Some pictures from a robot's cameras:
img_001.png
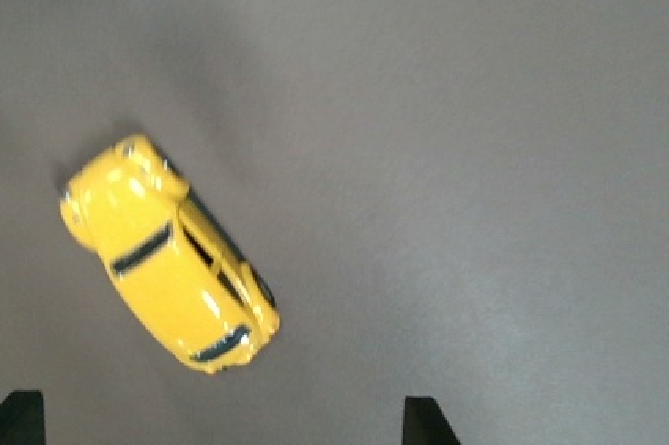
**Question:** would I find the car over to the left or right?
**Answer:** Left

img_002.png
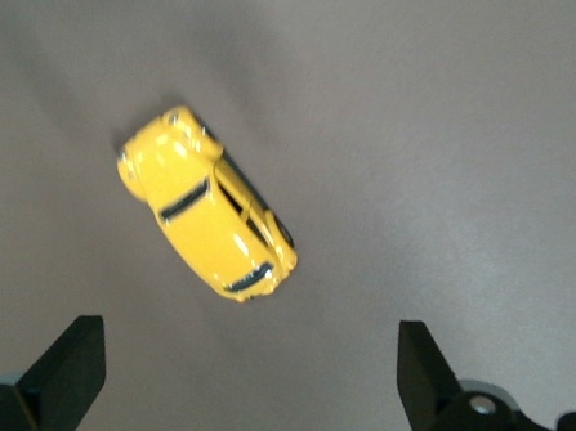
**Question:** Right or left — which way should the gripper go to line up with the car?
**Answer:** Left

